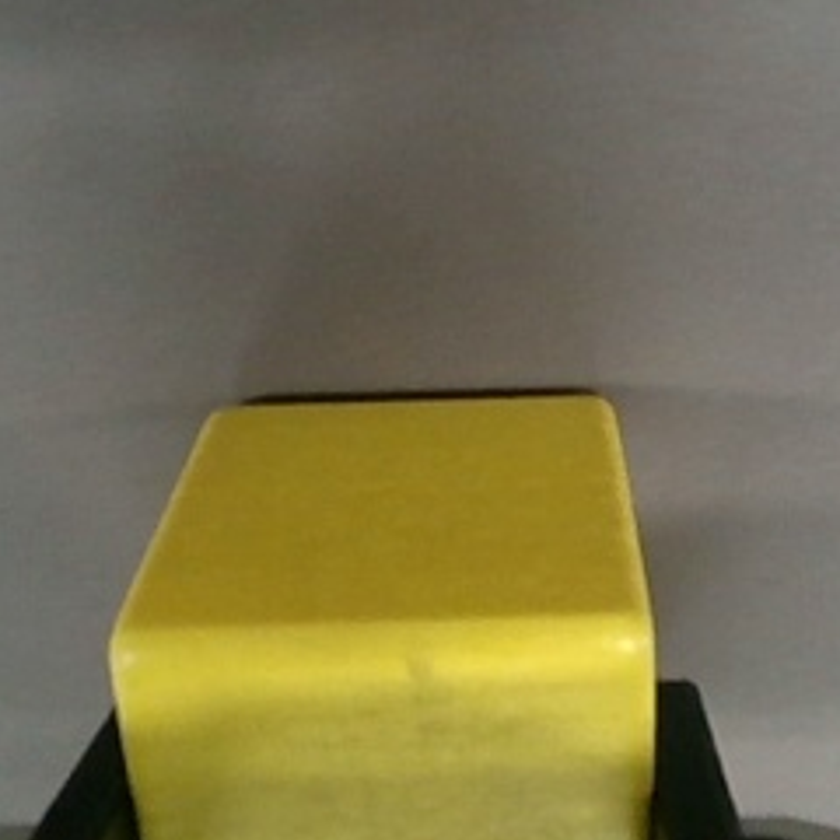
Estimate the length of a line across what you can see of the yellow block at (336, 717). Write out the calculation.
Actual span: about 4.8 cm
Endpoints: (121, 723), (653, 710)
Span in pixels = sqrt((653 - 121)^2 + (723 - 710)^2) = 532 px
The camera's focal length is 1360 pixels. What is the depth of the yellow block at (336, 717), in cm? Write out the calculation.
Depth = focal length * actual span / span in pixels = 1360 * 4.8 / 532 = 12.3 cm
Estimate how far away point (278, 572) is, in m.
0.127
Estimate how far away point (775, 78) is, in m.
0.147
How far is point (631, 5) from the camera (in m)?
0.144
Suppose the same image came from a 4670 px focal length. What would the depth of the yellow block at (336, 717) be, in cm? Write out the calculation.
Depth = focal length * actual span / span in pixels = 4670 * 4.8 / 532 = 42.1 cm
